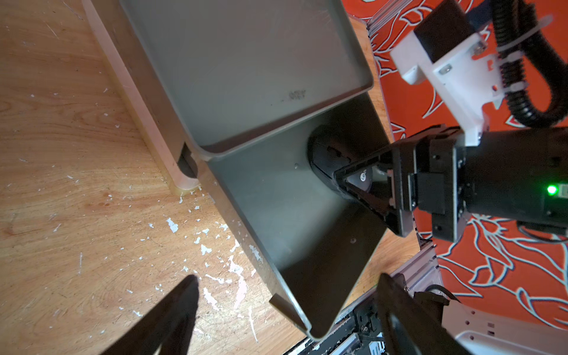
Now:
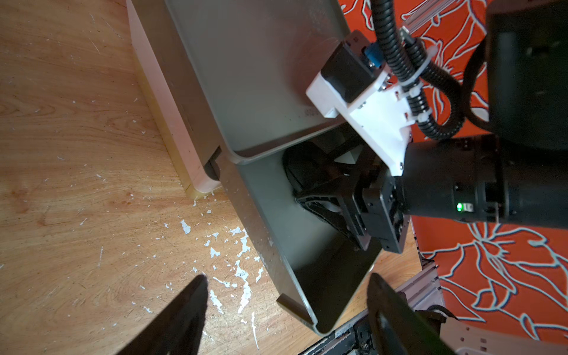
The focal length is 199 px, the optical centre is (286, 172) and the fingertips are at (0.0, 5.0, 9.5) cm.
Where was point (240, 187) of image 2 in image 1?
[215, 186]
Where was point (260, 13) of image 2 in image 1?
out of view
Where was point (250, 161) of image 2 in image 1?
[223, 156]
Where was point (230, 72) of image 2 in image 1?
[195, 49]
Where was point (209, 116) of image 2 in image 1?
[169, 105]
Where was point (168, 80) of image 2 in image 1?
[127, 65]
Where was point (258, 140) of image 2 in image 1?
[235, 130]
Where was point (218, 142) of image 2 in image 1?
[183, 138]
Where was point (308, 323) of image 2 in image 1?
[301, 328]
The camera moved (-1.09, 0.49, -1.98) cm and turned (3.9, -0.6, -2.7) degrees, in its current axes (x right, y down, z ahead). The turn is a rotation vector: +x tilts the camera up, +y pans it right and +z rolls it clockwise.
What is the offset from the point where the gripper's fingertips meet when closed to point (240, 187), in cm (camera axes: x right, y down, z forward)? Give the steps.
In image 1: (215, 186)
Lens distortion: small
With the camera's turn undone = (215, 186) rotated by (-3.9, 0.6, 2.7) degrees = (216, 196)
Parallax in x = 216 - 240 = -24 px
Pixels from centre = 216 - 286 = -70 px
Depth = (focal length × move right - pixels from centre × move ahead) / parallax = (199 × (-1.09) - (-70) × (-1.98)) / (-24) = (-216.91 - 138.6) / (-24) = -355.51 / (-24) = 14.8 cm
Right of the camera = (x - centre x) × depth / focal length = (240 - 286) × 14.8 / 199 = -3.4 cm
Down from the camera = (y - centre y) × depth / focal length = (187 - 172) × 14.8 / 199 = 1.1 cm
Offset = (right, down, depth) - fingertips = (-3.4, 1.1, 14.8) - (0.0, 5.0, 9.5) = (-3.4, -3.9, 5.3) cm
Between the fingers? no
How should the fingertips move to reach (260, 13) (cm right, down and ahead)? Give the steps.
In image 1: out of view, so can't triangulate
Estimated depth ≈ 17.0 cm
Right of the camera ≈ -2.3 cm
Down from the camera ≈ -12.7 cm
Offset = (right, down, depth) - fingertips = (-2.3, -12.7, 17.0) - (0.0, 5.0, 9.5) = (-2.3, -17.7, 7.5) cm
Between the fingers? no
